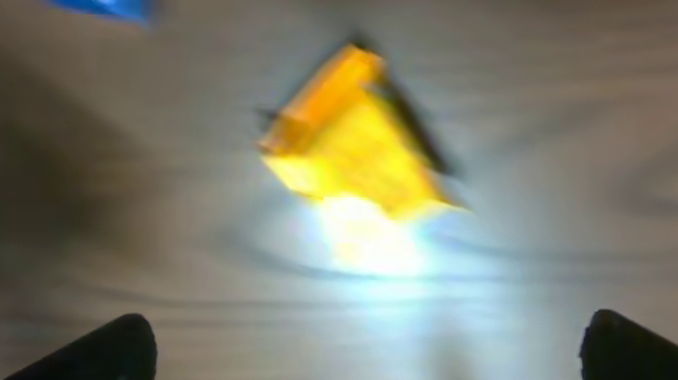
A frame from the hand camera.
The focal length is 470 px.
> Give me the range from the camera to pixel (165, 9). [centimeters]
20 cm.
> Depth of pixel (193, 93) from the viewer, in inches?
8 in.
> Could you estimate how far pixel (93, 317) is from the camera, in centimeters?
28 cm.
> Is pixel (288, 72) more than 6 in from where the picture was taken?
Yes.
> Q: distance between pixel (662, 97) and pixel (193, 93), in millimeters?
206 mm.
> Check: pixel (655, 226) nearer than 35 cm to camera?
Yes.
